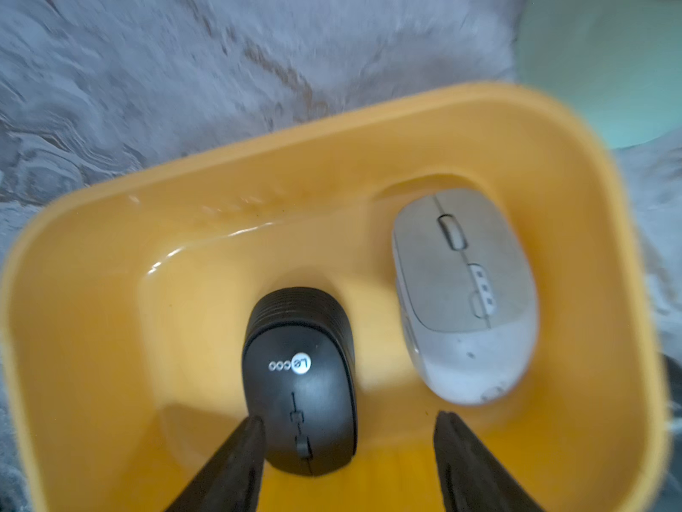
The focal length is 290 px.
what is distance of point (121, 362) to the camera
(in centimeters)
16.4 centimeters.
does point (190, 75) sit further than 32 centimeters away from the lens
No.
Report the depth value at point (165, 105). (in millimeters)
177 millimeters.
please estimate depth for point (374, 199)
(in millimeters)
162 millimeters.
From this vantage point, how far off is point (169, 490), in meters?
0.160 meters.
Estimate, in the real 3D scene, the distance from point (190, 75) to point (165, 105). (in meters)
0.023 meters.
